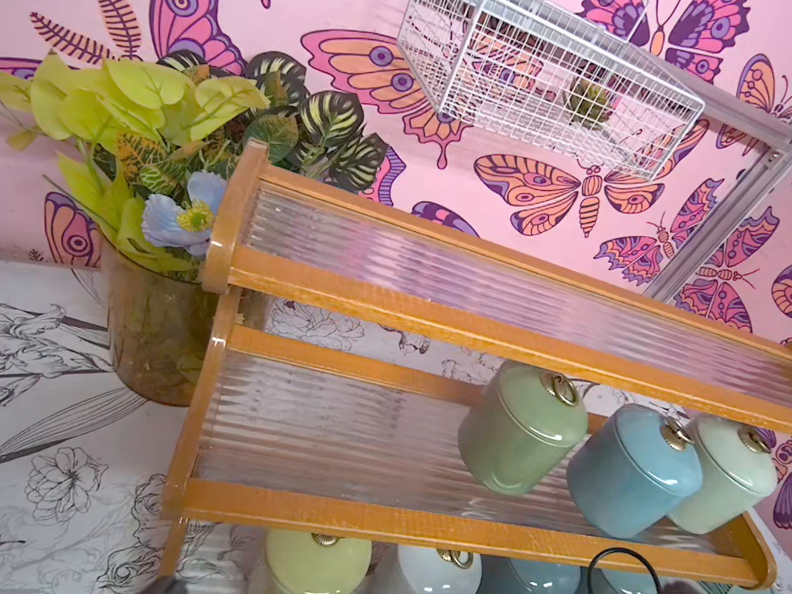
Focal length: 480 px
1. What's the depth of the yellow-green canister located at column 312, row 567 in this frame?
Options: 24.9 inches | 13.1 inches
13.1 inches
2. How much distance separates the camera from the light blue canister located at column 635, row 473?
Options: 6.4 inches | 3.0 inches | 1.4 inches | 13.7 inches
13.7 inches
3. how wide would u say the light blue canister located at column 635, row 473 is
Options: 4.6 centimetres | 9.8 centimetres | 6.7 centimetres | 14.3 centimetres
9.8 centimetres
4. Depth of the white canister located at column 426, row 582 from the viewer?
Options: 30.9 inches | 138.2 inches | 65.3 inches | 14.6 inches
14.6 inches
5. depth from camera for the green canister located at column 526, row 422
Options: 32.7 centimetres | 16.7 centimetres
32.7 centimetres
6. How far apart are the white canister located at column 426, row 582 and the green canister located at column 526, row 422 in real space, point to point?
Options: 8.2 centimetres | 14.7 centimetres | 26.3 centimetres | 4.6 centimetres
14.7 centimetres
